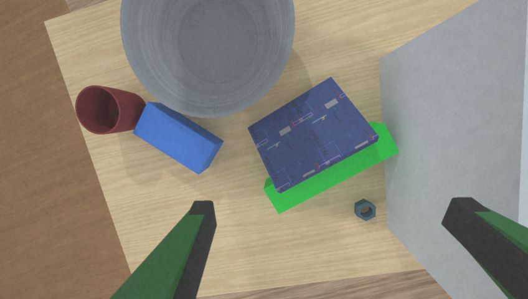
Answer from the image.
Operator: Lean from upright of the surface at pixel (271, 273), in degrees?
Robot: Around 90 degrees.
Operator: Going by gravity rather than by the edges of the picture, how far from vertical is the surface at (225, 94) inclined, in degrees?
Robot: Around 43 degrees.
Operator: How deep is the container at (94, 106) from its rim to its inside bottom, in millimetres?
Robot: Around 37 millimetres.
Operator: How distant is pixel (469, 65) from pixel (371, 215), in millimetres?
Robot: Around 166 millimetres.
